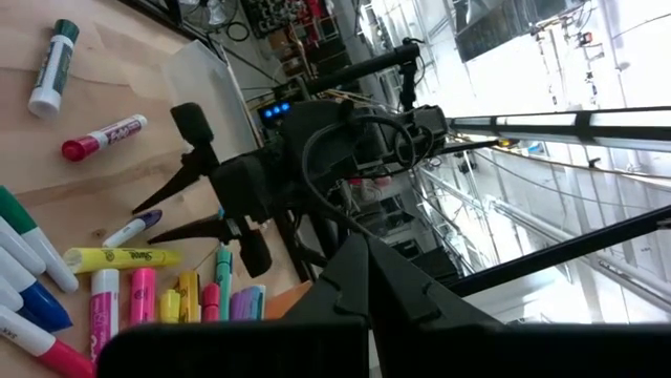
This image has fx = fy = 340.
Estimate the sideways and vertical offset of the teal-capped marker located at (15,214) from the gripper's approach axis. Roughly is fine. 220 millimetres left and 33 millimetres down.
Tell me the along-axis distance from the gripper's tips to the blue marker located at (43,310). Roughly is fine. 76 millimetres.
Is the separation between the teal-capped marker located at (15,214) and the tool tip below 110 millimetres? Nope.
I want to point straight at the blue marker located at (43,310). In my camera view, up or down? Down.
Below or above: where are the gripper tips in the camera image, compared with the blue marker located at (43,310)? Above.
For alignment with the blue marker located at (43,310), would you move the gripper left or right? Left.
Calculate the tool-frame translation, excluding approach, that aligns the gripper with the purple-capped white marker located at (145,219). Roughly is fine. 210 millimetres left and 90 millimetres down.
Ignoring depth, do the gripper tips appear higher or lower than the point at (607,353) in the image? Higher.
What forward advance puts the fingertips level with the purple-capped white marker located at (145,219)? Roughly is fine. 220 millimetres.
